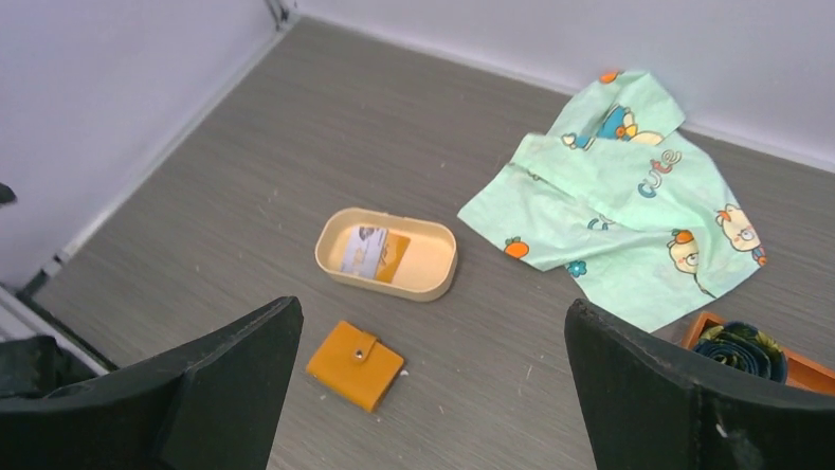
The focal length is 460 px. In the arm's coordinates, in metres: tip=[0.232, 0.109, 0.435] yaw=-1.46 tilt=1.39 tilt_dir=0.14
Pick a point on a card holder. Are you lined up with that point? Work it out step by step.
Card holder: pixel (356, 366)
Where the gripper would land, going straight down: (485, 449)
Gap right in the picture ≈ -0.153 m
Gap up in the picture ≈ 0.095 m
Picture right, in the arm's axes = (cos(yaw), sin(yaw)) = (cos(-1.46), sin(-1.46)) = (0.111, -0.994)
Picture up, in the arm's axes = (-sin(yaw), cos(yaw)) = (0.994, 0.111)
Move = gap right × picture right + gap up × picture up = -0.153 × (0.111, -0.994) + 0.095 × (0.994, 0.111) = (0.077, 0.163) m
New position = tip + move = (0.232, 0.109) + (0.077, 0.163) = (0.309, 0.272) m
Length of the move = √(0.077² + 0.163²) = 0.180 m
Lined up (within 0.02 m)? 0.180 ≥ 0.02, so no
